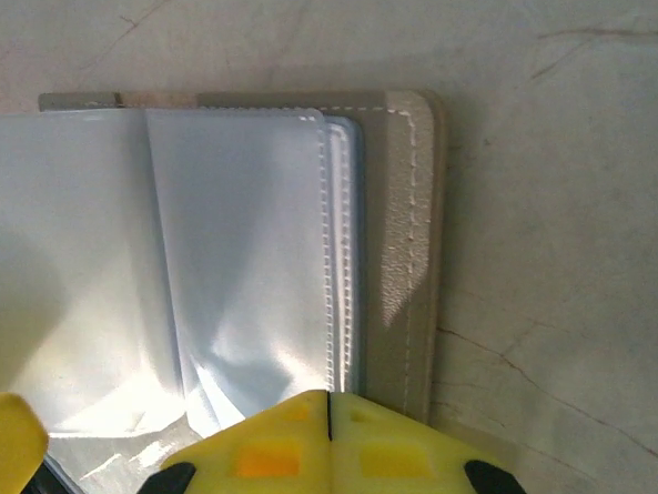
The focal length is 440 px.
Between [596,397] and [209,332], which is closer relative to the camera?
[596,397]

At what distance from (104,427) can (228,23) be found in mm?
123

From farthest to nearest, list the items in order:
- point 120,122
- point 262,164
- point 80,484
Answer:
point 80,484 → point 120,122 → point 262,164

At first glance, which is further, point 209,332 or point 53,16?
point 53,16

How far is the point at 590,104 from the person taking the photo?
2.30 inches

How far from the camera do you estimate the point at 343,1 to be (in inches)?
3.02

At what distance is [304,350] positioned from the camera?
9.4 cm

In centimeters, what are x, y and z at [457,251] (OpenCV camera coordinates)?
(2.2, 0.1, 7.6)

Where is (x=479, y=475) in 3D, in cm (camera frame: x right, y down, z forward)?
(2.1, 3.2, 6.0)

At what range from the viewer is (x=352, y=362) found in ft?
0.284

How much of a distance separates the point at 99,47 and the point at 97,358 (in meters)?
0.094

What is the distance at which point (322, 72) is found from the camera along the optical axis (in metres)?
0.083

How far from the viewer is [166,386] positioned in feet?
0.432

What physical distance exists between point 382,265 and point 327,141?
0.078ft

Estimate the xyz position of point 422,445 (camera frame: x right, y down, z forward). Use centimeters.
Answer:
(1.5, 3.2, 6.9)

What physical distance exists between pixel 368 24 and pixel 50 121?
87 mm

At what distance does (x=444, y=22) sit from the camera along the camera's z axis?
0.221 feet

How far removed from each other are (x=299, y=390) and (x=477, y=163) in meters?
0.062

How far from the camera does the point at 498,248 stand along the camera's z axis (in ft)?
0.234

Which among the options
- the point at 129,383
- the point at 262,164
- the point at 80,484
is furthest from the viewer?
the point at 80,484

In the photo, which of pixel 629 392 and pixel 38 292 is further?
pixel 38 292

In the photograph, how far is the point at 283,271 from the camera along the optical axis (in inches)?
3.57
